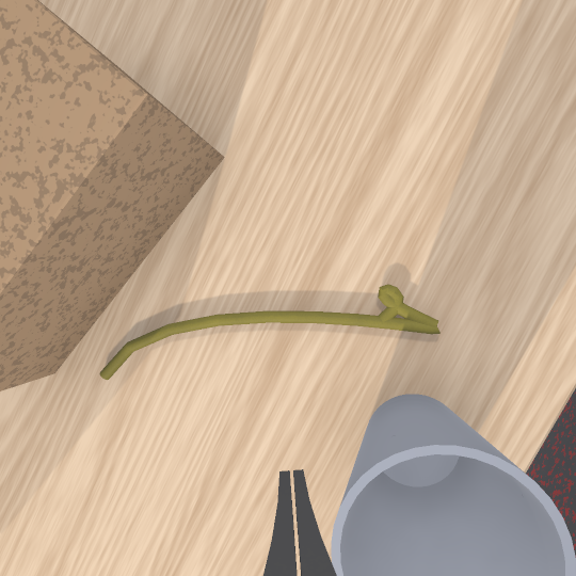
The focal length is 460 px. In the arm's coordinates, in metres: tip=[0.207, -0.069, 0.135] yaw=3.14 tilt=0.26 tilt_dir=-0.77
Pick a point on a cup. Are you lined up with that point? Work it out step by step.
Cup: pixel (443, 504)
Going straight down, the gripper lands at: (332, 373)
Gap right in the picture ≈ 0.051 m
Gap up in the picture ≈ -0.060 m
Picture right, in the arm's axes = (cos(yaw), sin(yaw)) = (cos(3.14), sin(3.14)) = (-1.000, 0.002)
Picture up, in the arm's axes = (-sin(yaw), cos(yaw)) = (-0.002, -1.000)
Move = gap right × picture right + gap up × picture up = 0.051 × (-1.000, 0.002) + (-0.060) × (-0.002, -1.000) = (-0.051, 0.060) m
Goal = tip + move = (0.207, -0.069) + (-0.051, 0.060) = (0.156, -0.009) m
Distance to move = √((-0.051)² + 0.060²) = 0.079 m
Lined up (within 0.02 m)? 0.079 ≥ 0.02, so no
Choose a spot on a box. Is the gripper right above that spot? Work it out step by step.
Box: pixel (26, 201)
Going straight down, the gripper lands at: (332, 373)
Gap right in the picture ≈ -0.102 m
Gap up in the picture ≈ 0.090 m
Picture right, in the arm's axes = (cos(yaw), sin(yaw)) = (cos(3.14), sin(3.14)) = (-1.000, 0.002)
Picture up, in the arm's axes = (-sin(yaw), cos(yaw)) = (-0.002, -1.000)
Move = gap right × picture right + gap up × picture up = -0.102 × (-1.000, 0.002) + 0.090 × (-0.002, -1.000) = (0.102, -0.090) m
Goal = tip + move = (0.207, -0.069) + (0.102, -0.090) = (0.309, -0.159) m
Distance to move = √(0.102² + (-0.090)²) = 0.136 m
Lined up (within 0.02 m)? 0.136 ≥ 0.02, so no
